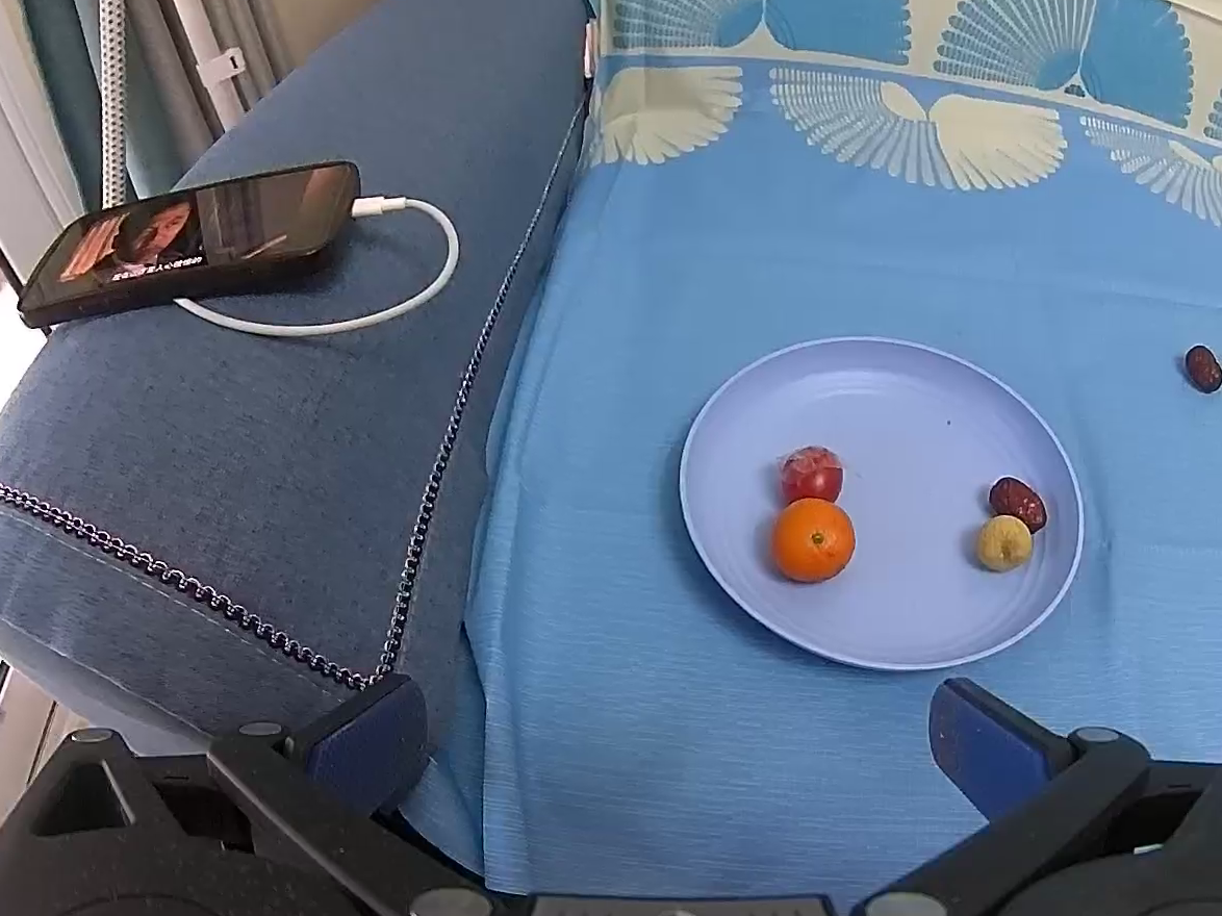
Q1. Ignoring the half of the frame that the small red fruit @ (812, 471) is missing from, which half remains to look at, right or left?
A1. right

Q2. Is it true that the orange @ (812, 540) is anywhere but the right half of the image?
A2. no

